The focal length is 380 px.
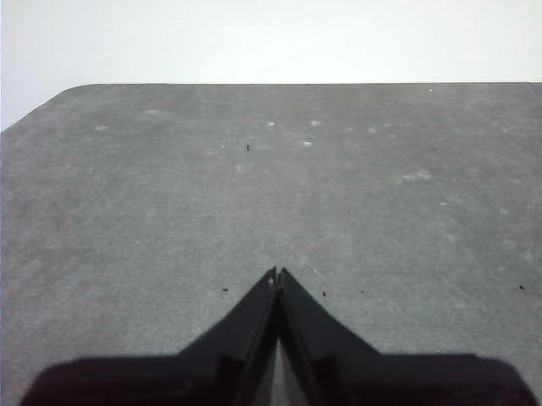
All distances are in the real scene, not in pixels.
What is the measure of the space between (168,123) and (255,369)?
0.514 m

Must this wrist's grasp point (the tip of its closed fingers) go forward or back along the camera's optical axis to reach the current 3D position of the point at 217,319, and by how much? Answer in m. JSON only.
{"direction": "forward", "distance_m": 0.128}

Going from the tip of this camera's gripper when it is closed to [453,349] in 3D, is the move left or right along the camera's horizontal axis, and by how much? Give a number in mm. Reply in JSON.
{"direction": "right", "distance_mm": 109}

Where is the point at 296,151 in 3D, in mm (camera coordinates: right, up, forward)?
(24, 65, 478)

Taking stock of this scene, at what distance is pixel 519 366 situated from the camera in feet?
0.754

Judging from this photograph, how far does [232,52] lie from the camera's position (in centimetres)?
69.4

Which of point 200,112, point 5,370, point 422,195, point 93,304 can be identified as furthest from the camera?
point 200,112

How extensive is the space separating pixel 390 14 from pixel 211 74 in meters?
0.331

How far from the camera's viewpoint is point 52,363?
0.233 meters

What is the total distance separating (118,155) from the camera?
1.546 feet

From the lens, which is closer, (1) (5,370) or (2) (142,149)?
(1) (5,370)

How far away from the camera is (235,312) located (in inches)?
3.87

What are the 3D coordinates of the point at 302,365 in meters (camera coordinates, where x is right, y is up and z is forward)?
(0.005, -0.035, 0.082)

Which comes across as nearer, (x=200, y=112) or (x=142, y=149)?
(x=142, y=149)

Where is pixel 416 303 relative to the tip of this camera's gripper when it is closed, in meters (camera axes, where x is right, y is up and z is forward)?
(0.098, -0.043, 0.139)

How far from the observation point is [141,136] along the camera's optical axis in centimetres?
51.9

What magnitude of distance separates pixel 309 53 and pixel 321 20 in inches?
2.23

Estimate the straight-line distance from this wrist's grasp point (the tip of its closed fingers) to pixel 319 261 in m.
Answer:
0.179

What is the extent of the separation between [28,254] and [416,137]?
45.5 cm

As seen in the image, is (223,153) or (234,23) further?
(234,23)

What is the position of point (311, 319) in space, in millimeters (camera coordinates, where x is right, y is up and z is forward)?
(8, -28, 94)

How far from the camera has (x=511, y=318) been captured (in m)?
0.260

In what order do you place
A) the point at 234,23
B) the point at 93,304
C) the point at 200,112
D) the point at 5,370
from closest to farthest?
the point at 5,370
the point at 93,304
the point at 200,112
the point at 234,23

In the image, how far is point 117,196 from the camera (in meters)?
0.391

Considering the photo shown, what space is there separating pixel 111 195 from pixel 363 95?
0.455 meters

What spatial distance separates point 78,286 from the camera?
0.941 ft

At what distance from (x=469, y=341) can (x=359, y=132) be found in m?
0.340
